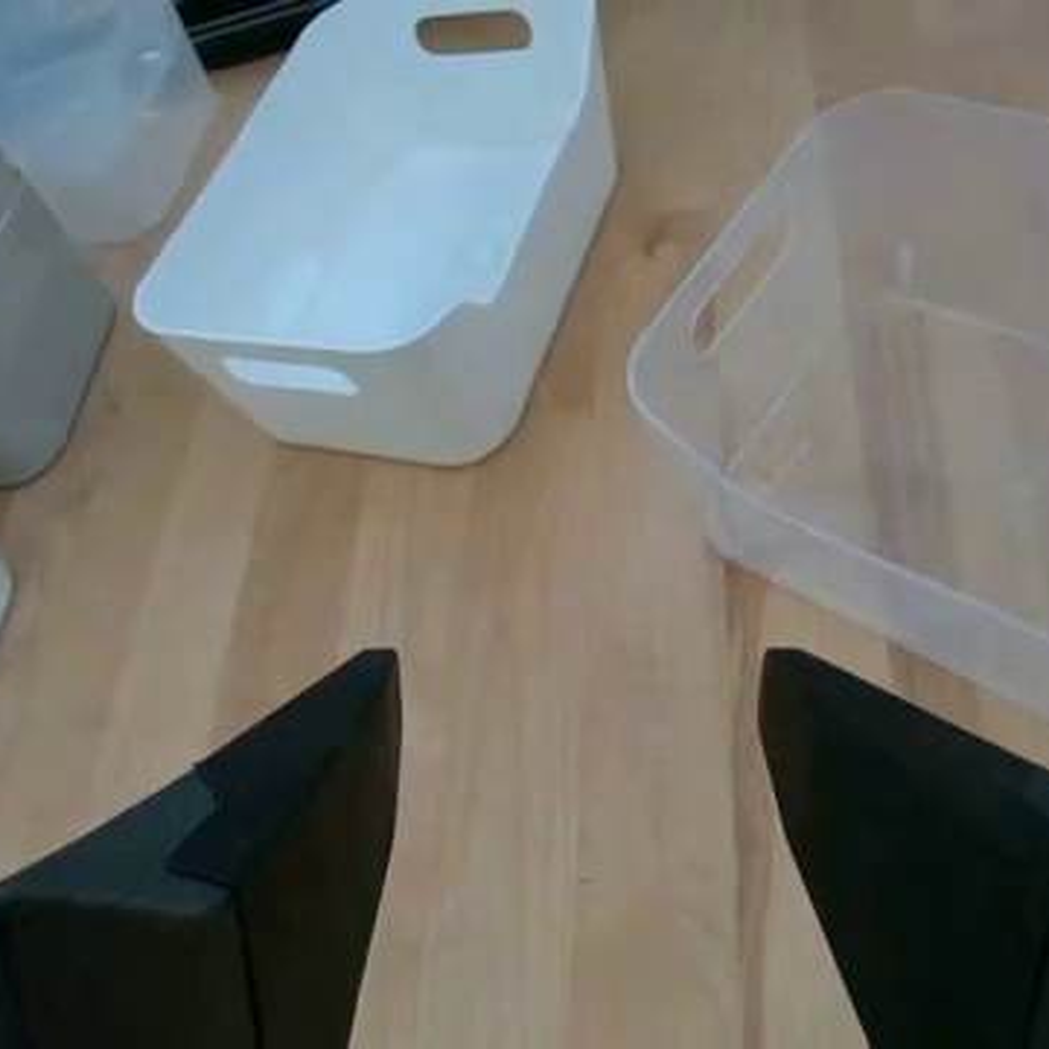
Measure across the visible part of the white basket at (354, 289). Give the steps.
Actual size ~ 15.3 cm
Opposite edges: (239, 140), (574, 275)
Size in pixels = sqrt((574 - 239)**2 + (275 - 140)**2) = 361 px
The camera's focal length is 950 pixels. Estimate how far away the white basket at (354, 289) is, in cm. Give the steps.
Depth = focal length * actual size / size in pixels = 950 * 15.3 / 361 = 40.3 cm
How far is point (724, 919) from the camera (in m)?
0.27
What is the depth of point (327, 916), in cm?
7.8
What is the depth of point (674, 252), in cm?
39.5
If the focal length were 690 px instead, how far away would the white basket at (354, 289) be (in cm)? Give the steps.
Depth = focal length * actual size / size in pixels = 690 * 15.3 / 361 = 29.2 cm
